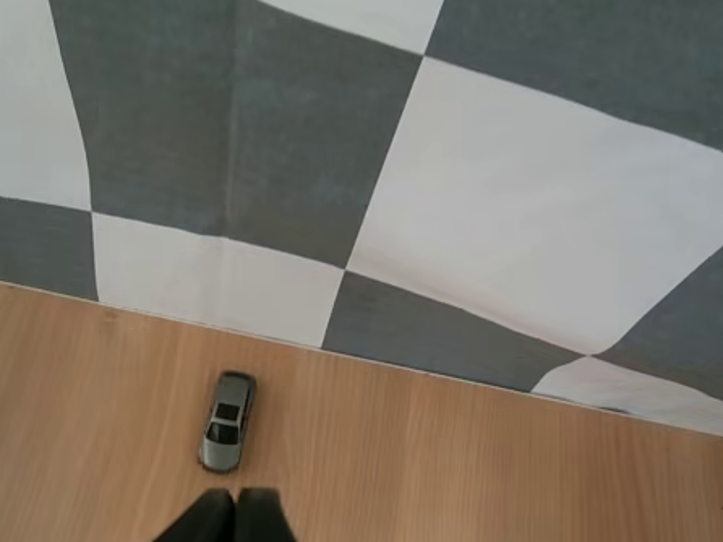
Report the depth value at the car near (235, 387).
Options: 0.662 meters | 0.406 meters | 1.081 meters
0.406 meters
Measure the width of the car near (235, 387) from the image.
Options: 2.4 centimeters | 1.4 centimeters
2.4 centimeters
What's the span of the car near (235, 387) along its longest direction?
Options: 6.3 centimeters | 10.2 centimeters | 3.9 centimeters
6.3 centimeters
